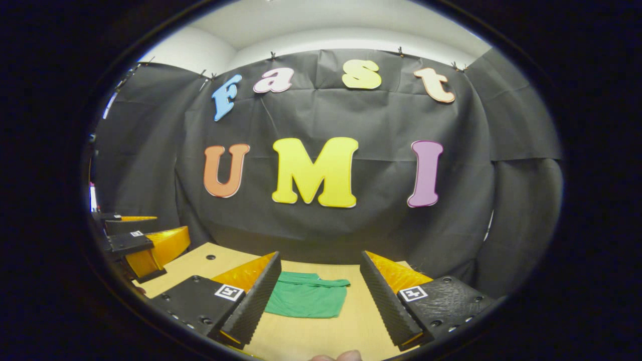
Q: Range to the spot at (340, 125)?
A: Approximately 0.628 metres
Q: Need depth of the spot at (221, 122) from the camera.
A: Approximately 0.683 metres
Q: Range to the spot at (351, 75)?
A: Approximately 0.624 metres
Q: the spot at (259, 100) or the spot at (361, 281) nearer to camera
A: The spot at (361, 281)
